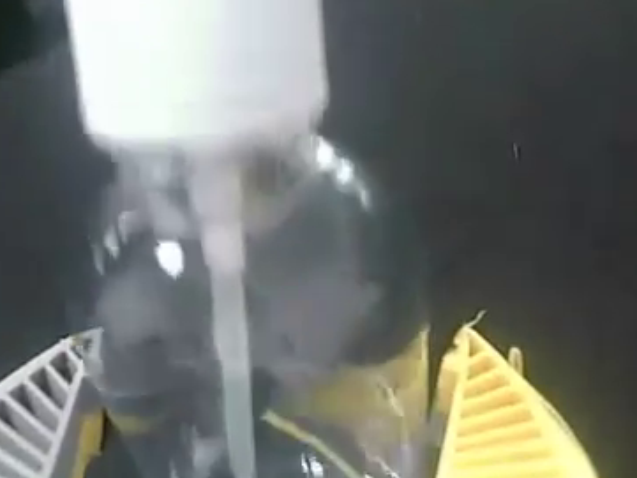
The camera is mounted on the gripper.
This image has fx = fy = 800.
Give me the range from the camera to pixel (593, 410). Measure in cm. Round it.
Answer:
Depth: 17 cm.
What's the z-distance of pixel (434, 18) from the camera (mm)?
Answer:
Roughly 299 mm from the viewpoint.
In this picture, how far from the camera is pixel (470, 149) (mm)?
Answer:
Close to 243 mm.
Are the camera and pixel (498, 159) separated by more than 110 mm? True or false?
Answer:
true
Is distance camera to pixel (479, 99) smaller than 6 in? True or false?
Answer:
false
